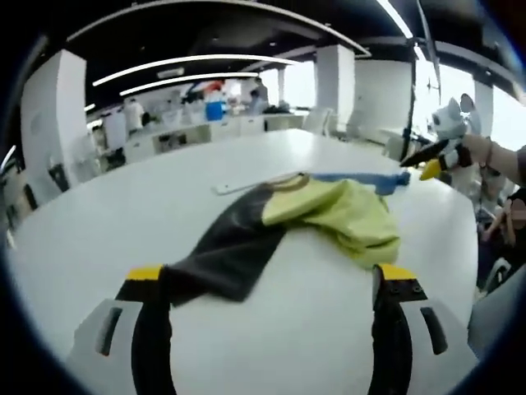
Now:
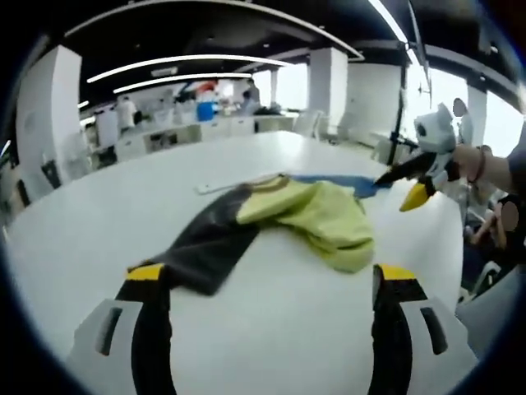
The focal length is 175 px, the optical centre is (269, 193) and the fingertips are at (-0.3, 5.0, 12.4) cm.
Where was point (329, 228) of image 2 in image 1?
[358, 227]
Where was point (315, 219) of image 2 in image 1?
[344, 218]
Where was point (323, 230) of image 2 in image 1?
[352, 229]
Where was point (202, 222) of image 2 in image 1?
[225, 224]
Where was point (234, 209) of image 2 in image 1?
[258, 210]
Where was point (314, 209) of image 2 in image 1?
[342, 208]
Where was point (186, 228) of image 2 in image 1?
[208, 231]
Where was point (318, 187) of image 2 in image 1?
[345, 185]
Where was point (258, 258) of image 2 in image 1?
[286, 260]
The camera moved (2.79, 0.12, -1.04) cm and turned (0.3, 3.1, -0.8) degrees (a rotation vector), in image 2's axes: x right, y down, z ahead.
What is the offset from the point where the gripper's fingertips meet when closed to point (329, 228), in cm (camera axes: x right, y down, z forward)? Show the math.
Same point in image 1: (358, 227)
Lens distortion: too large to triangulate
Depth by eye: about 24.8 cm
Right of the camera: about 9.1 cm
Down from the camera: about 5.2 cm
From the fingertips = (right, down, depth) - fingertips = (9.1, 5.2, 24.8) - (-0.3, 5.0, 12.4) = (9.4, 0.2, 12.4) cm
If I closed now, would that point be between the fingertips? no
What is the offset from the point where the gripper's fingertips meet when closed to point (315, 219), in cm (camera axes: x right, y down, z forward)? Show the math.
Same point in image 1: (344, 218)
Lens distortion: too large to triangulate
Depth by eye: about 26.2 cm
Right of the camera: about 7.0 cm
Down from the camera: about 4.0 cm
From the fingertips = (right, down, depth) - fingertips = (7.0, 4.0, 26.2) - (-0.3, 5.0, 12.4) = (7.3, -1.0, 13.8) cm
If I closed now, would that point be between the fingertips? no
